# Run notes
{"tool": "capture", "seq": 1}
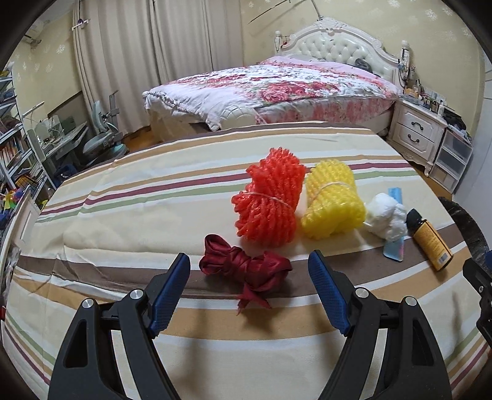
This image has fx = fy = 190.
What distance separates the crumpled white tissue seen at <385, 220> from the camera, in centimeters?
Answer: around 12.9 centimetres
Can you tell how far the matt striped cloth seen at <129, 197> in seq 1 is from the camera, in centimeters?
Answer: around 22.8 centimetres
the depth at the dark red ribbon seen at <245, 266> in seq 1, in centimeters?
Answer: around 12.7 centimetres
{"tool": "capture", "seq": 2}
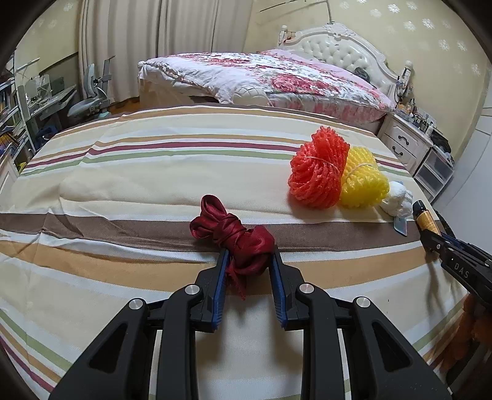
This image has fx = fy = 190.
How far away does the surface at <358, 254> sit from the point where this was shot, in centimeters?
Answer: around 14.4 centimetres
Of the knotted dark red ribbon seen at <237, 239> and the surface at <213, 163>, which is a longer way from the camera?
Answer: the surface at <213, 163>
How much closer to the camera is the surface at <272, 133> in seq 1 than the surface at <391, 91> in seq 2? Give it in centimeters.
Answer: 98.5 centimetres
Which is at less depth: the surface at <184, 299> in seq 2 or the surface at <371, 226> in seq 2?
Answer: the surface at <184, 299> in seq 2
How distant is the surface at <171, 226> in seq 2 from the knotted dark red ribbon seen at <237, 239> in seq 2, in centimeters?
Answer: around 6.4 centimetres
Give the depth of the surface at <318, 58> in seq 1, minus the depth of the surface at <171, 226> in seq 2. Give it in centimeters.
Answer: 153.6 centimetres
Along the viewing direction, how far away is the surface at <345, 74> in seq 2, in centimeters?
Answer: around 131.9 centimetres
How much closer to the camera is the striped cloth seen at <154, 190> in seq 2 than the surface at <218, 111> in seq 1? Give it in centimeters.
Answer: 29.7 centimetres
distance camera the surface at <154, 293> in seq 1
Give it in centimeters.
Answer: around 7.4 centimetres
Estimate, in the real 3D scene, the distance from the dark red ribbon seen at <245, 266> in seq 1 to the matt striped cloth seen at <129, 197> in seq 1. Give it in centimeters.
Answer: around 20.2 centimetres
